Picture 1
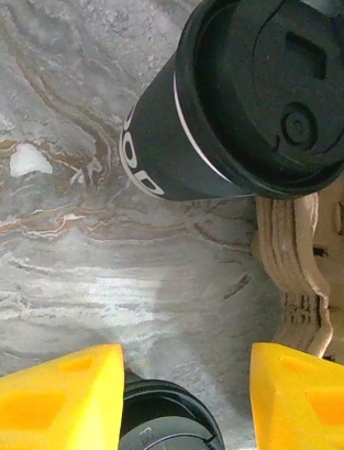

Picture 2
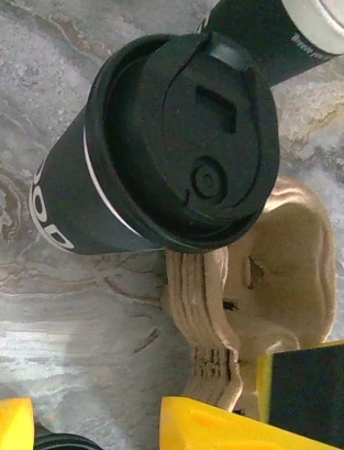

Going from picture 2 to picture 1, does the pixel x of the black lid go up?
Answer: yes
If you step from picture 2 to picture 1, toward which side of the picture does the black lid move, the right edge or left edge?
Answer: right edge
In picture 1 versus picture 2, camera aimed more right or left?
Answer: left
